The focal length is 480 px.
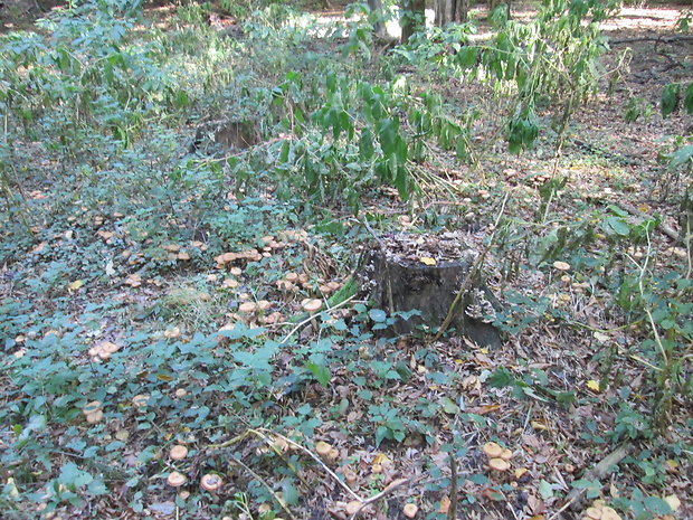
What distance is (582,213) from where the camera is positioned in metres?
4.17

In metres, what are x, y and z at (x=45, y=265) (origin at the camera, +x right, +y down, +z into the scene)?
(-2.37, 0.04, 3.80)

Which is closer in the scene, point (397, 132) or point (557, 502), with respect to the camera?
point (557, 502)

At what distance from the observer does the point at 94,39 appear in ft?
15.6

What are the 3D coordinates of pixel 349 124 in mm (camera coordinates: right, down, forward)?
(18, -894, 3189)

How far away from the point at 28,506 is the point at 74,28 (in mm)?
4650

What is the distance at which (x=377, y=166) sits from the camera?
12.6ft

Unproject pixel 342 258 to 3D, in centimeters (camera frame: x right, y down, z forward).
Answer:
(-3, -1, 360)

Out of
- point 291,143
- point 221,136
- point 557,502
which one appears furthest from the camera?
point 221,136

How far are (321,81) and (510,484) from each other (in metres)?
5.87

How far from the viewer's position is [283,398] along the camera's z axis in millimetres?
2572

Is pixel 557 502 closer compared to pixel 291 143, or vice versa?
pixel 557 502

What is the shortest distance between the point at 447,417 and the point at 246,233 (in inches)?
83.8

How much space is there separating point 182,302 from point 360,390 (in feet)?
4.47

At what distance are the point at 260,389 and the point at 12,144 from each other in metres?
4.62

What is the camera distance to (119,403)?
8.21ft

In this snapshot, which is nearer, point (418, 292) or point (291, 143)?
point (418, 292)

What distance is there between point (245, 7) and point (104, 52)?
608 centimetres

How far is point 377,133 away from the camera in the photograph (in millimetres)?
3188

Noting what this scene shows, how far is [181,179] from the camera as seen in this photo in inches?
162

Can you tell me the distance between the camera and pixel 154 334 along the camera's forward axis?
2.90 m

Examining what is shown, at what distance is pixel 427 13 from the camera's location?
9906mm

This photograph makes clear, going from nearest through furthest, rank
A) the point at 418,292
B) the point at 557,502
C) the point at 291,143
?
1. the point at 557,502
2. the point at 418,292
3. the point at 291,143
